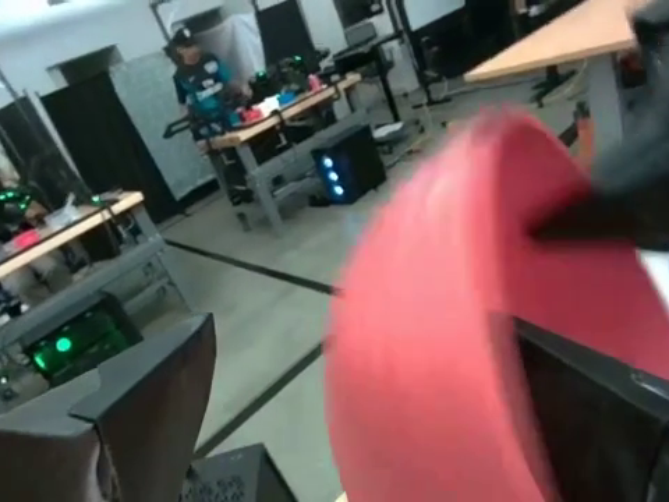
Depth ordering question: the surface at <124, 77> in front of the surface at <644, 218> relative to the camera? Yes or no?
no
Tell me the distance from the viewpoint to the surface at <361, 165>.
~3.99 m
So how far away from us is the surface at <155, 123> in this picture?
~4.61 m
